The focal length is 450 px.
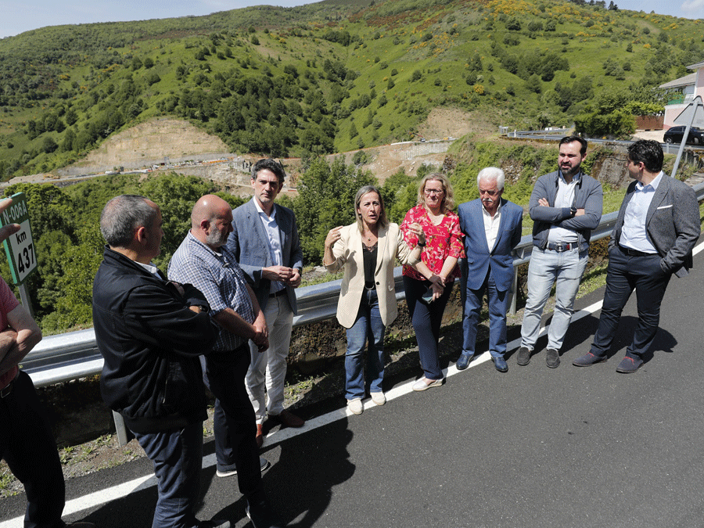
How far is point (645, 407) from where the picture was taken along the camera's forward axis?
3.68 meters

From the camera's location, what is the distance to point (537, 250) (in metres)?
4.62

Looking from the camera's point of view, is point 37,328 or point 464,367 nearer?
point 37,328

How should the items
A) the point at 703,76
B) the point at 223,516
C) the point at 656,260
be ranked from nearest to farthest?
the point at 223,516
the point at 656,260
the point at 703,76

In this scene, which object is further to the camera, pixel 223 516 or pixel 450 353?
pixel 450 353

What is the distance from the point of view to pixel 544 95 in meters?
73.2

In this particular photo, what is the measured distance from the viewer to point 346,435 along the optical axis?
3.44m

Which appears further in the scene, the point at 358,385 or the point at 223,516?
the point at 358,385

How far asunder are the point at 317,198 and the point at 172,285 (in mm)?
46066

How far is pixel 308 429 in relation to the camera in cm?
352

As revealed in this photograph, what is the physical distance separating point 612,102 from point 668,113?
6.38m

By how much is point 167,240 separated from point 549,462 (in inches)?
1494

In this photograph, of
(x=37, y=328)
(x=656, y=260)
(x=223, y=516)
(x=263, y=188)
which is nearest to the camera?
(x=37, y=328)

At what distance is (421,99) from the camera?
74557mm

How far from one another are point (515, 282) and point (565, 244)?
1.18 meters

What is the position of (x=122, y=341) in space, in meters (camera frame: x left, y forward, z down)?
(1.05, 2.02, 0.35)

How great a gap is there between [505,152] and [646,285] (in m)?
28.1

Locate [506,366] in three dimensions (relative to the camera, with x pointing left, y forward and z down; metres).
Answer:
(-1.45, 4.34, 0.97)

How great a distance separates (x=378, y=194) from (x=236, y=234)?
1.14 m

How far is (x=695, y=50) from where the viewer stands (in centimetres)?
7930

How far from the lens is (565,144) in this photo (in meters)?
4.34

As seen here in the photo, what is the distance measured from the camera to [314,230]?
4269cm

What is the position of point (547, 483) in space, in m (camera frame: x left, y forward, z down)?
(-1.22, 2.90, 1.37)
